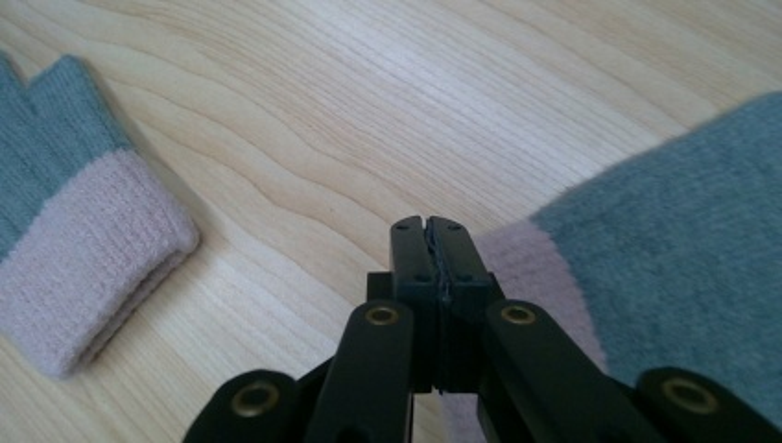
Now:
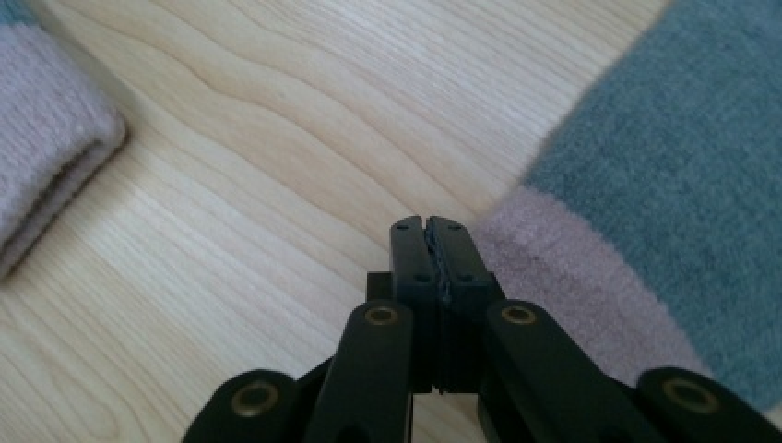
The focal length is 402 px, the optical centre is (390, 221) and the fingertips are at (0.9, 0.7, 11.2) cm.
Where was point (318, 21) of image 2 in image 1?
[363, 146]
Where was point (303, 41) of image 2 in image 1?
[351, 164]
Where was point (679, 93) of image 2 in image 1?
[683, 194]
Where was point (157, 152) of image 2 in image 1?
[223, 255]
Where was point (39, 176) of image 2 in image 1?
[130, 283]
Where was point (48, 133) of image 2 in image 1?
[141, 247]
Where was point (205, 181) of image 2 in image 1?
[264, 284]
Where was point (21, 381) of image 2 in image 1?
out of view
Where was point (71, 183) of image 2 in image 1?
[151, 283]
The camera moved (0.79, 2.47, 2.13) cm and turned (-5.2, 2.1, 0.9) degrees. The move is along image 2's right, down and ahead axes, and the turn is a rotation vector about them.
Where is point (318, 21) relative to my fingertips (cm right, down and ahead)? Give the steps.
In image 1: (363, 146)
Lens distortion: small
Corrected for the turn = (363, 146) rotated by (5.2, -2.1, -0.9) degrees = (346, 108)
Shift in y = 108 - 21 = 87 px
Pixels from centre = 108 - 221 = -113 px
Depth = (focal length × move down - pixels from centre × move ahead) / shift = (402 × 2.47 - (-113) × 2.13) / 87 = (992.94 - (-240.69)) / 87 = 1233.63 / 87 = 14.2 cm
Right of the camera = (x - centre x) × depth / focal length = (318 - 390) × 14.2 / 402 = -2.5 cm
Down from the camera = (y - centre y) × depth / focal length = (21 - 221) × 14.2 / 402 = -7.1 cm
Offset = (right, down, depth) - fingertips = (-2.5, -7.1, 14.2) - (0.9, 0.7, 11.2) = (-3.4, -7.8, 3.0) cm
Would the fingertips close on that exact spot? no
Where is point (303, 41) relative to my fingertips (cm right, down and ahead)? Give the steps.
In image 1: (351, 164)
Lens distortion: small
Corrected for the turn = (351, 164) rotated by (5.2, -2.1, -0.9) degrees = (334, 127)
Shift in y = 127 - 41 = 86 px
Pixels from centre = 127 - 221 = -94 px
Depth = (focal length × move down - pixels from centre × move ahead) / shift = (402 × 2.47 - (-94) × 2.13) / 86 = (992.94 - (-200.22)) / 86 = 1193.16 / 86 = 13.9 cm
Right of the camera = (x - centre x) × depth / focal length = (303 - 390) × 13.9 / 402 = -3.0 cm
Down from the camera = (y - centre y) × depth / focal length = (41 - 221) × 13.9 / 402 = -6.2 cm
Offset = (right, down, depth) - fingertips = (-3.0, -6.2, 13.9) - (0.9, 0.7, 11.2) = (-3.9, -6.9, 2.7) cm
Would the fingertips close on that exact spot? no
